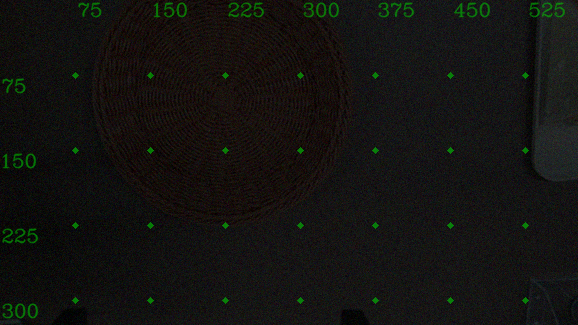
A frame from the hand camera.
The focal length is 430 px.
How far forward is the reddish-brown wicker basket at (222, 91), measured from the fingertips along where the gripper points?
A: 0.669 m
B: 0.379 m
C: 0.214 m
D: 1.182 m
B
